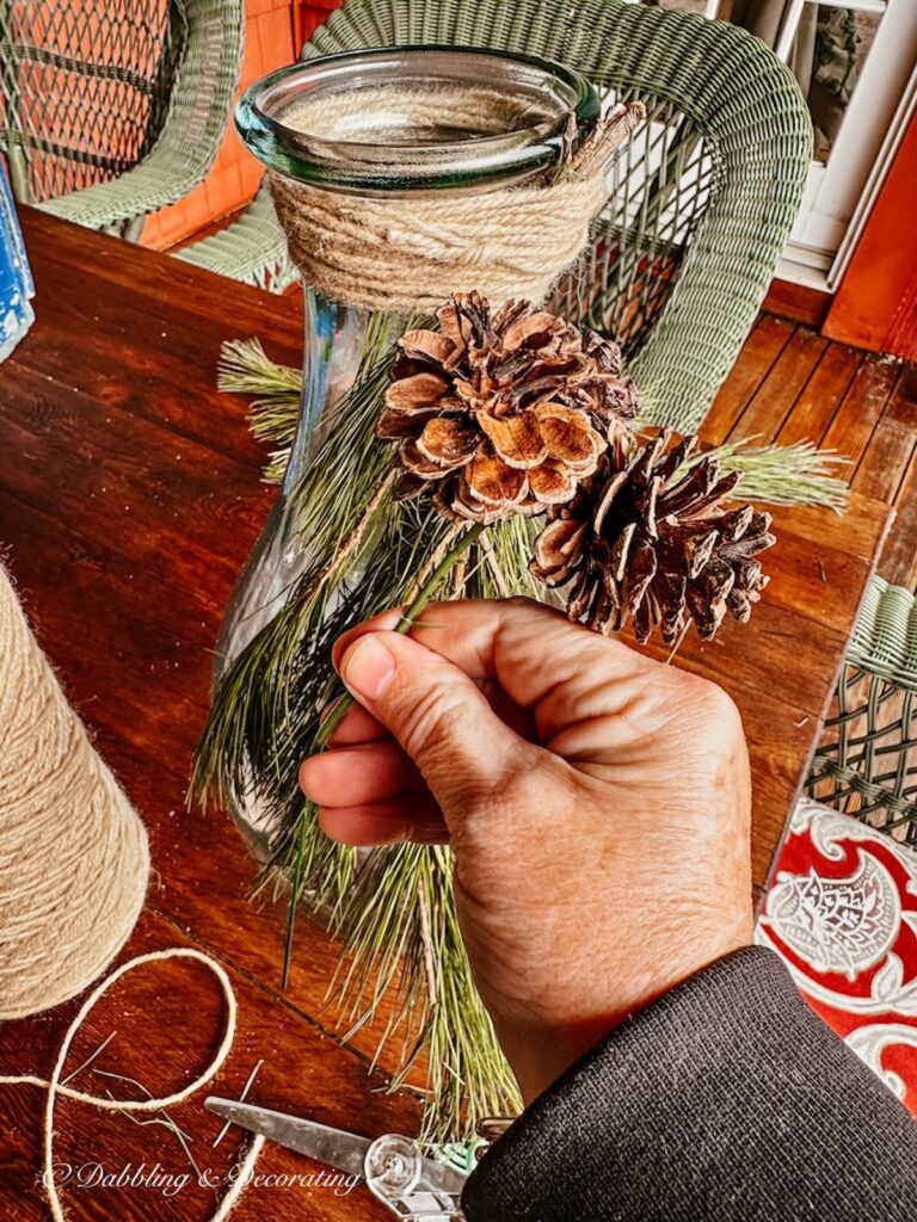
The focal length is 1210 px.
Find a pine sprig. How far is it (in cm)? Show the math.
Pixel: (302, 687)
Opposite edges: (388, 326), (424, 1133)
Span in pixels = √((424 - 388)² + (1133 - 326)²) = 808 px
Real span ≈ 28.0 cm
Depth = focal length × real span / span in pixels = 1210 × 28.0 / 808 = 41.9 cm
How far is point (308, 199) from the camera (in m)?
0.347
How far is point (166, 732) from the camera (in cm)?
51.9
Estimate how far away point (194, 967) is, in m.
0.451
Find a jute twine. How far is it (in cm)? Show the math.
Pixel: (448, 234)
Opposite edges: (294, 259), (602, 204)
Span in pixels = √((602 - 294)² + (259 - 204)²) = 313 px
Real span ≈ 9.1 cm
Depth = focal length × real span / span in pixels = 1210 × 9.1 / 313 = 35.2 cm
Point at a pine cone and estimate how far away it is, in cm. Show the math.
Pixel: (502, 408)
Opposite edges: (379, 436), (628, 382)
Span in pixels = √((628 - 379)² + (436 - 382)²) = 255 px
Real span ≈ 6.5 cm
Depth = focal length × real span / span in pixels = 1210 × 6.5 / 255 = 30.8 cm
